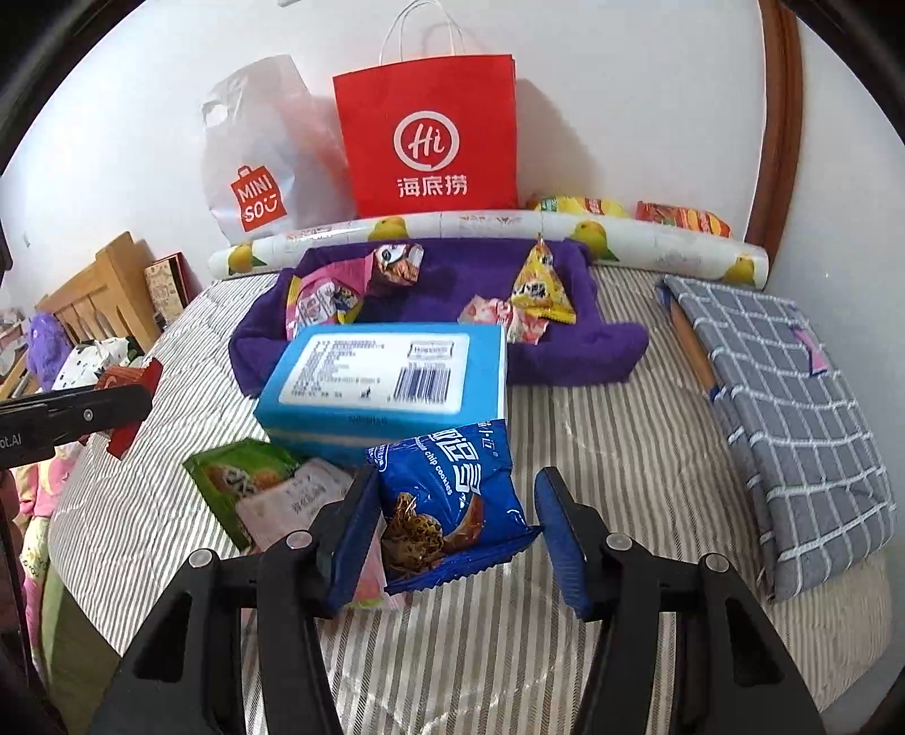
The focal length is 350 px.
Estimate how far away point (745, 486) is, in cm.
18.4
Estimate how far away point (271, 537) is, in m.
0.15
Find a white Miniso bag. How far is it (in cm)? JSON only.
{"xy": [275, 172], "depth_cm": 36.2}
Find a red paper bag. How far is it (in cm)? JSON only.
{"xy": [429, 128], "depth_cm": 34.2}
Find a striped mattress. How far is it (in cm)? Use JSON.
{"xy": [488, 652], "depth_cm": 14.1}
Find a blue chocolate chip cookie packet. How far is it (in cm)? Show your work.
Pixel: (453, 517)
Edge pixels: (386, 521), (514, 490)
Size in the image = sqrt((514 - 386)^2 + (521 - 490)^2) = 132 px
True size ≈ 4.2 cm
Distance from the camera = focal length * true size / size in the image = 350 * 4.2 / 132 = 11.1 cm
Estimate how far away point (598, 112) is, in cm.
37.7
